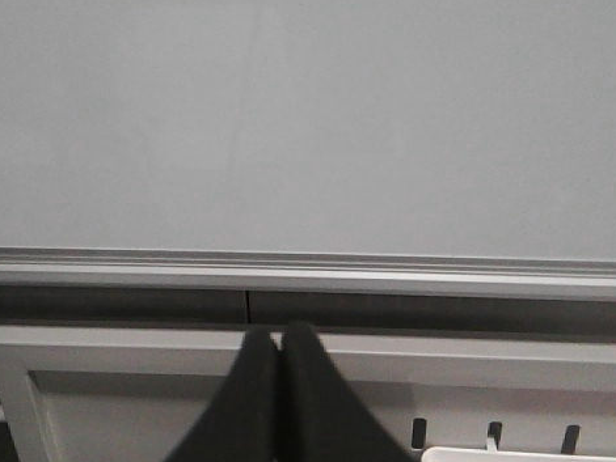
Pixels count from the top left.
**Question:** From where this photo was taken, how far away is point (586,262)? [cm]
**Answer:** Around 30.9cm.

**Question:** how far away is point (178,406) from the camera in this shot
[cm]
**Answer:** 37.0cm, roughly.

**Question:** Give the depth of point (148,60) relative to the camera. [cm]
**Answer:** It's 26.6cm away.

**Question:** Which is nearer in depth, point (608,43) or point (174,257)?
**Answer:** Point (608,43) is closer.

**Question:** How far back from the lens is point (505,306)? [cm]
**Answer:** Estimated at 32.7cm.

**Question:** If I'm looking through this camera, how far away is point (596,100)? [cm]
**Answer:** The depth is 27.0cm.

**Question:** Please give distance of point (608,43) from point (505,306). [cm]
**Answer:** Close to 13.3cm.

